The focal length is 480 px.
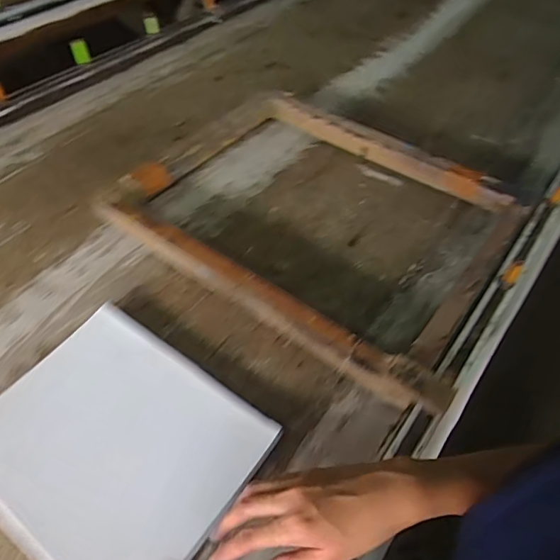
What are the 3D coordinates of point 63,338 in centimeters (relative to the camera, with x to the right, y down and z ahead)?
(-26.3, 7.1, 57.9)

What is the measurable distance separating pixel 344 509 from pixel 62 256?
53.5 centimetres

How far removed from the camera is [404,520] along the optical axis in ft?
1.133

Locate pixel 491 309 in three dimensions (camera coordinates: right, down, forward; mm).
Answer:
(266, 37, 600)

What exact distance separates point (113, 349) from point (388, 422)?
0.319 m

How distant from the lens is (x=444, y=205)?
0.753 metres

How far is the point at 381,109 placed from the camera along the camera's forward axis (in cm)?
96.4

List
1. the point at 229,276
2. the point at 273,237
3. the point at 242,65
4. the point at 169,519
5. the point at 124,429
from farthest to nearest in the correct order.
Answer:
the point at 242,65, the point at 273,237, the point at 229,276, the point at 124,429, the point at 169,519

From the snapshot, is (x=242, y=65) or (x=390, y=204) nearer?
(x=390, y=204)

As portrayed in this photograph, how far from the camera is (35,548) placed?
435 mm

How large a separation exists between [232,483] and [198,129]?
588 mm

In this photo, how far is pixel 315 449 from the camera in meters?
0.496

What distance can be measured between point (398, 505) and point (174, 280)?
0.411m

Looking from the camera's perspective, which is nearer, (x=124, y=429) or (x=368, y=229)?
(x=124, y=429)

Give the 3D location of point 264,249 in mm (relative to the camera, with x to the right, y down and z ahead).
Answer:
(-22, -44, 688)

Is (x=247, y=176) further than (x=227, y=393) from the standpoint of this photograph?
Yes

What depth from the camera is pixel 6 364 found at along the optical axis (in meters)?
0.559

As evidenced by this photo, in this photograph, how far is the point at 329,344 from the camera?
539 millimetres

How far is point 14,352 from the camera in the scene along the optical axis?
0.568 m

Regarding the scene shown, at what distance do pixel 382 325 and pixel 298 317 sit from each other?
4.46 inches

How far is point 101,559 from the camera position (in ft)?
1.416

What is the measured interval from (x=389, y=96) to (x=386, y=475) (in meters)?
0.828

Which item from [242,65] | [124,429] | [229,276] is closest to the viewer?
[124,429]
